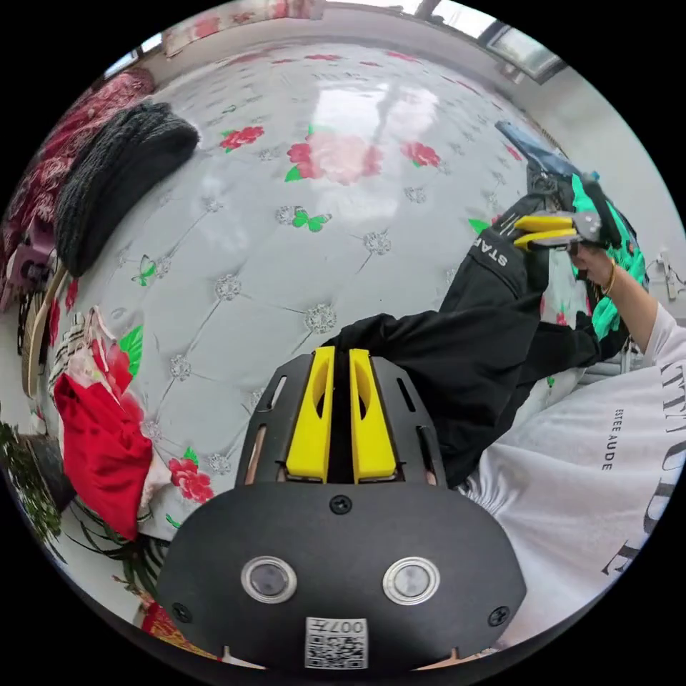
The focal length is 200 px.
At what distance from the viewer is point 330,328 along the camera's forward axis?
0.185 m

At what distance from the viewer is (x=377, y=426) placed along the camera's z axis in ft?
0.244

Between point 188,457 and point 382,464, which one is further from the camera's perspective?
point 188,457

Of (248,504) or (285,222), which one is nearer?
(248,504)

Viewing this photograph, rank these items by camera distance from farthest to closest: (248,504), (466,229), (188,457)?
(466,229)
(188,457)
(248,504)

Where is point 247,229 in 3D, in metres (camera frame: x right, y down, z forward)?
(-0.100, -0.121, 0.171)

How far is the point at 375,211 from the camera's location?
18.9cm

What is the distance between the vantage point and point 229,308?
170 millimetres

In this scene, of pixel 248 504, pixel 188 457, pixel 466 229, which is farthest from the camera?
pixel 466 229

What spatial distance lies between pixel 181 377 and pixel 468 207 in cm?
40.8

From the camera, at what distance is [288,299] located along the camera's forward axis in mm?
179

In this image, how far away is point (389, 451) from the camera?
0.065m

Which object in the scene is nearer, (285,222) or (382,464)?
(382,464)

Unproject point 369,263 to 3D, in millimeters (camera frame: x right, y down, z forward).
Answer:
(25, -84, 189)

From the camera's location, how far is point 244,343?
0.568ft

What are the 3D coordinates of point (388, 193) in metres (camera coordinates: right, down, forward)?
(0.051, -0.180, 0.191)

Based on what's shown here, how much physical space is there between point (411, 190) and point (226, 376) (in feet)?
0.973

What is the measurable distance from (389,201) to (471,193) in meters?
0.150

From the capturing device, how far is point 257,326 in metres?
0.175

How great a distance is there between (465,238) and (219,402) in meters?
0.337

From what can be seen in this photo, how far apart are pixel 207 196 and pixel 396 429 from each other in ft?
0.957

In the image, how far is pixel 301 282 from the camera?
0.180 metres
